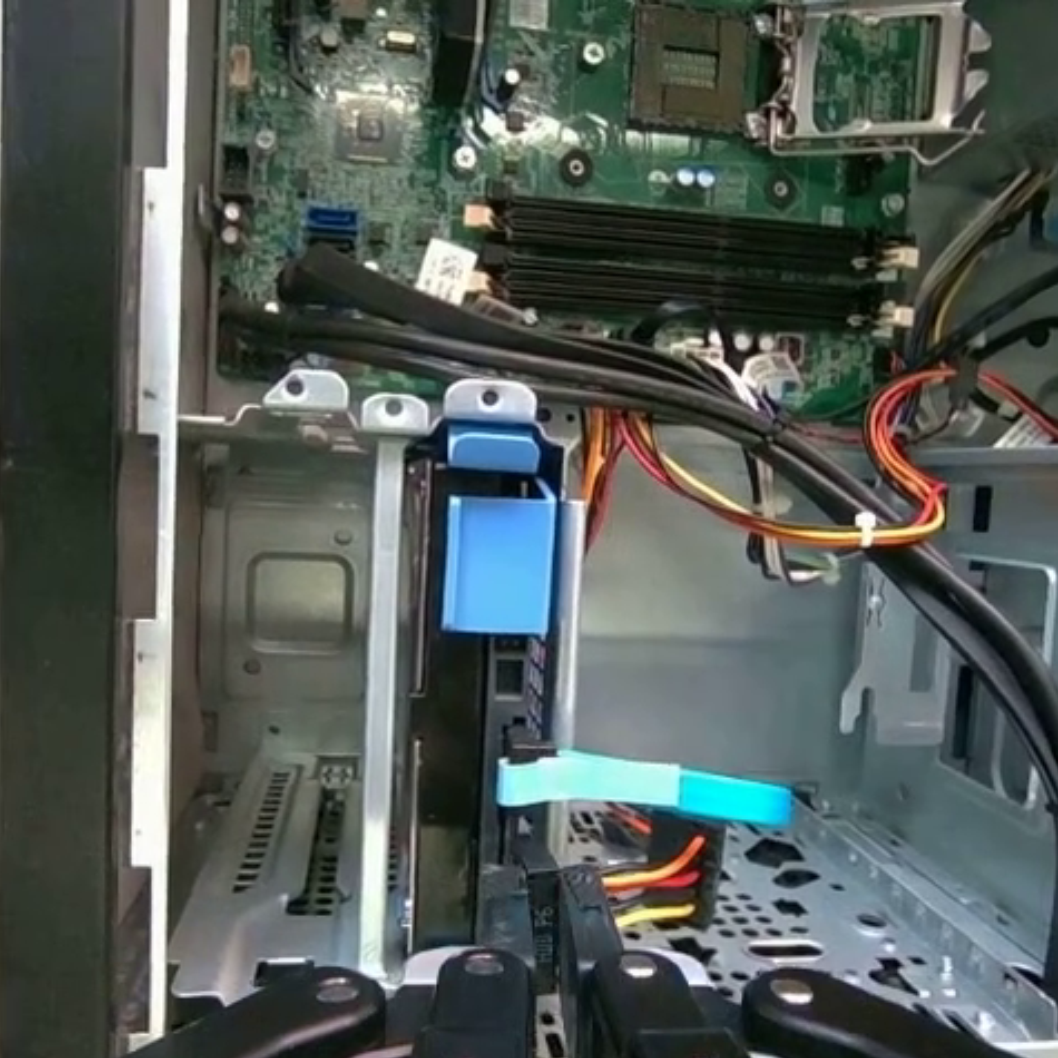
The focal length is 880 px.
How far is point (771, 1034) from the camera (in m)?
0.099
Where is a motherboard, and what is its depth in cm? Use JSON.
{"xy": [564, 139], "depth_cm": 30.3}
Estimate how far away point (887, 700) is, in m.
0.291
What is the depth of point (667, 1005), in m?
0.099
